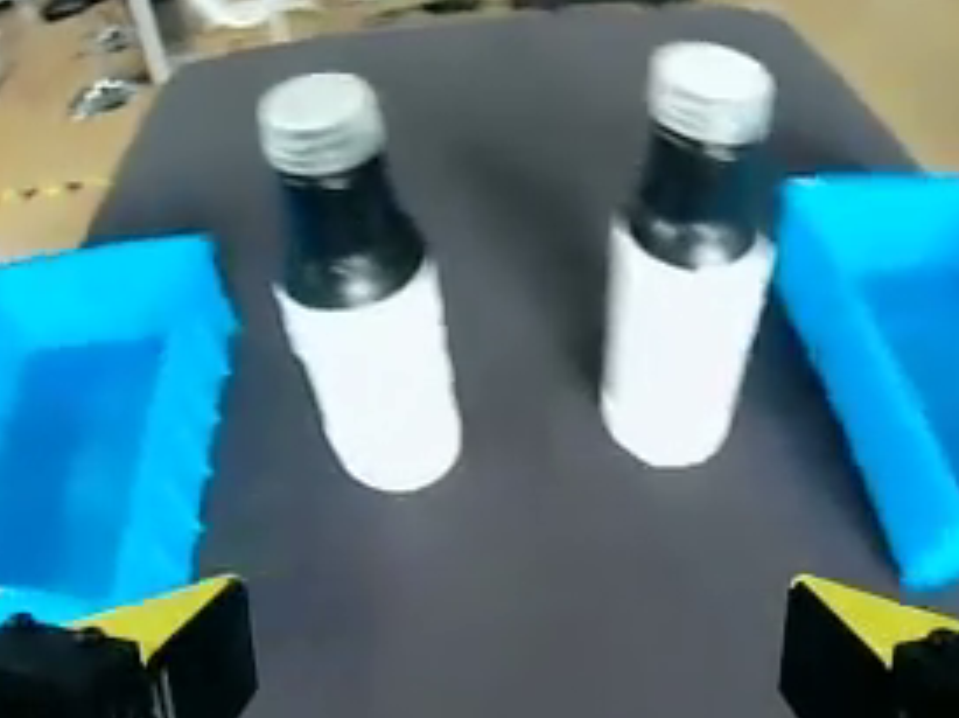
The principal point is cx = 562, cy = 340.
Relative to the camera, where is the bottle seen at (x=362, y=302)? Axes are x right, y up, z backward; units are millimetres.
(-69, 11, -264)
